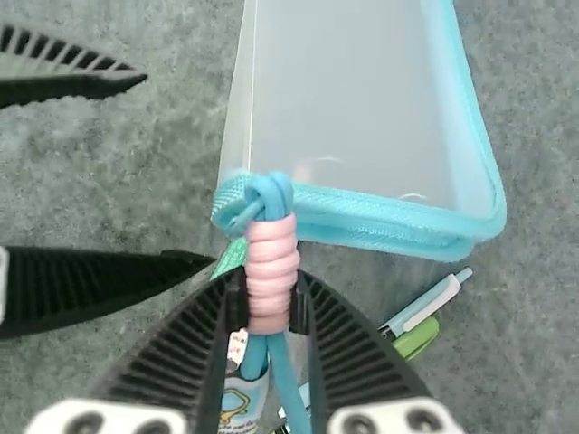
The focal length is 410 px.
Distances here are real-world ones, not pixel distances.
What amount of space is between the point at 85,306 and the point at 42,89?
7.1 cm

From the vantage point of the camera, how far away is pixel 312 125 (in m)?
0.254

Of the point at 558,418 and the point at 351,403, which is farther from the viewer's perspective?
the point at 558,418

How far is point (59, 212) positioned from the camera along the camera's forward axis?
0.232 meters

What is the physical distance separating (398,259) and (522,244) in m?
0.085

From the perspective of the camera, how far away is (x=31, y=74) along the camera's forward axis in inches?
4.83

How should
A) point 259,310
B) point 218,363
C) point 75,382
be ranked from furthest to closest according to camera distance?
point 75,382
point 259,310
point 218,363

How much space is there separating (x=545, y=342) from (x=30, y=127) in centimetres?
34.0

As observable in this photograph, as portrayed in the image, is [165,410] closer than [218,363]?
Yes

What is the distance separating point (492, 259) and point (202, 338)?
22.3 cm

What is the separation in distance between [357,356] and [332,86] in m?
0.203

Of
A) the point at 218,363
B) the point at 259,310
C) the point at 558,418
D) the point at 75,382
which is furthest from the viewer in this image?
the point at 558,418

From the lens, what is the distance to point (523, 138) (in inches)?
10.88

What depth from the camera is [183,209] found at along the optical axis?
0.789 ft

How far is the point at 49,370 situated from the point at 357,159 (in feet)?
0.696

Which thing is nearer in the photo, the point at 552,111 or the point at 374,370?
the point at 374,370

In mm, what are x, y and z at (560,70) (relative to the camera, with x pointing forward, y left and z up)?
(286, -184, 103)

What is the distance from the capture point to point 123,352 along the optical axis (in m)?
0.229

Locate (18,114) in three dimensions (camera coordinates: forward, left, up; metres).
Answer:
(0.233, 0.160, 0.059)

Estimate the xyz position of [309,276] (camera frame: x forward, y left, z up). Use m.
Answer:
(0.131, -0.004, -0.019)

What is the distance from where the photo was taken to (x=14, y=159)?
0.758 feet

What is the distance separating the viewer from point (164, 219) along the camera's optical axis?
23.8 cm

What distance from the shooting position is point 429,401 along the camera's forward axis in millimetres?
79
